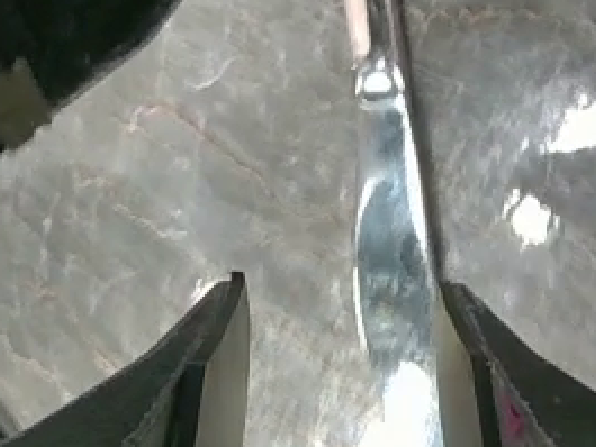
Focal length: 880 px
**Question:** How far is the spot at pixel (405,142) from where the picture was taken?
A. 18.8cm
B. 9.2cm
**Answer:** A. 18.8cm

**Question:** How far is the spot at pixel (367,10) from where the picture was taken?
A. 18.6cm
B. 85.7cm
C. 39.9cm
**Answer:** A. 18.6cm

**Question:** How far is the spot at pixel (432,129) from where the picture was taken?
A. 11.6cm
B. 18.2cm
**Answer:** B. 18.2cm

